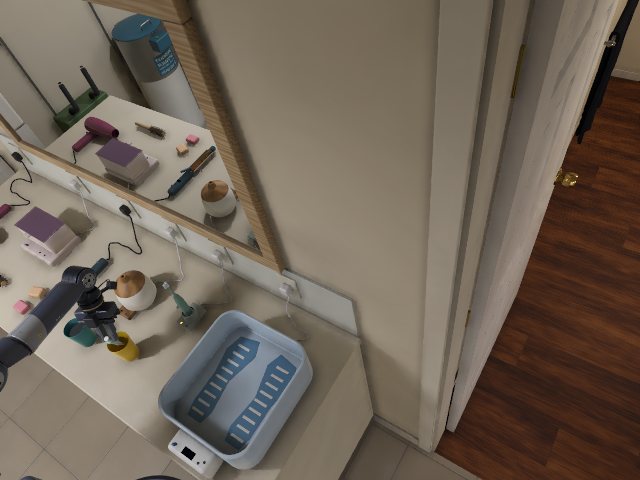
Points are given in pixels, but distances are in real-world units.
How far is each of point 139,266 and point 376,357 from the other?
0.932 metres

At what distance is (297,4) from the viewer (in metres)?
0.682

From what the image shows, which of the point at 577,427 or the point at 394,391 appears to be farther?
the point at 577,427

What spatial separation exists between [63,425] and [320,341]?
5.578ft

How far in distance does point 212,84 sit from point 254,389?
897mm

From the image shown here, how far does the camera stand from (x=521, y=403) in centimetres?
218.0

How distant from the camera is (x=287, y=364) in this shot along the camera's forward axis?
4.794 ft

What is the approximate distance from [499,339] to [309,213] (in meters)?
1.636

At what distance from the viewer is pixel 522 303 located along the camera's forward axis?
2463 mm

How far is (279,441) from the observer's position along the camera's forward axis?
1362 millimetres

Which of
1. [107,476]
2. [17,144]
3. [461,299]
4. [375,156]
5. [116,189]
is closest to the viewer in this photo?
[375,156]

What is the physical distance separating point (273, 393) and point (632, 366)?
174.7 cm

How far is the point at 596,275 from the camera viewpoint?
2.494 metres

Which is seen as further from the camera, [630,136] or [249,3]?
[630,136]

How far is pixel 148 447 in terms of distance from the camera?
2313 millimetres

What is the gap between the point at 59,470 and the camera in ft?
7.582

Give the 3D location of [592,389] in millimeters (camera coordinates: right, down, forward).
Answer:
(1218, 668, 2171)

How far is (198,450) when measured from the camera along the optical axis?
4.287 ft

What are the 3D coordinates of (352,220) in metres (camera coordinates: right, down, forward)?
(0.069, -0.042, 1.038)

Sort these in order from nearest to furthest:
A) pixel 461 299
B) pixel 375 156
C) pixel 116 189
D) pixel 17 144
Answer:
pixel 375 156
pixel 461 299
pixel 116 189
pixel 17 144

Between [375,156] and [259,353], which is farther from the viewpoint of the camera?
[259,353]

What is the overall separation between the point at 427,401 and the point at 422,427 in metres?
0.326

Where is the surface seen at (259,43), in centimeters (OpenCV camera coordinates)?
(-9.8, -31.8, 78.5)
